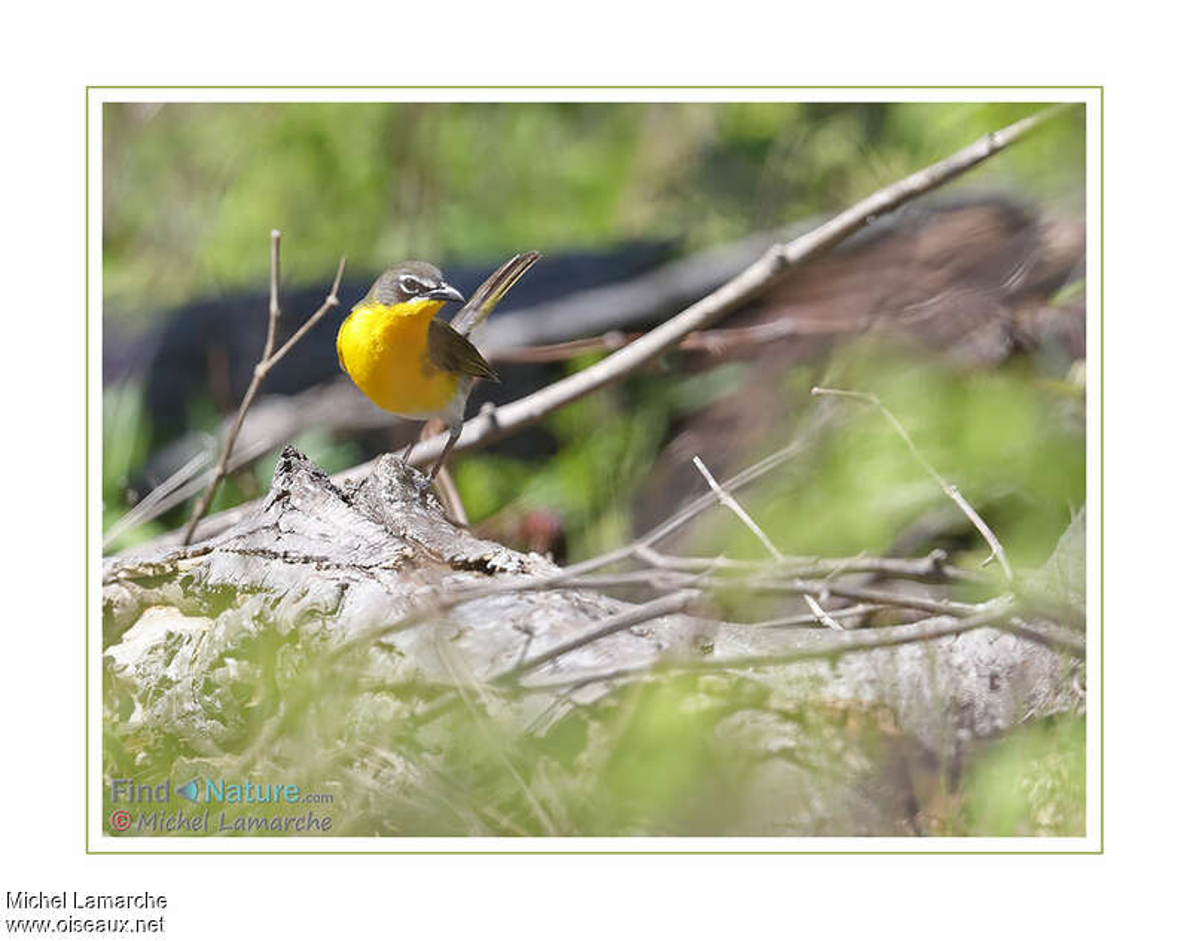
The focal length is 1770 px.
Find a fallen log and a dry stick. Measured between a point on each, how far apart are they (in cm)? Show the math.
Fallen log: pixel (534, 680), depth ~ 93.4 cm
Dry stick: pixel (707, 308), depth ~ 104.5 cm
Gap in the image plane ~ 22.8 cm
Depth gap = 104.5 - 93.4 = 11.1 cm
Total distance = sqrt(gap in the image plane**2 + depth gap**2) = sqrt(22.8**2 + 11.1**2) = 25.4 cm
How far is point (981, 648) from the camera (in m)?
0.968
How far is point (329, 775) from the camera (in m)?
0.961
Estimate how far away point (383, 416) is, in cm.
107.2
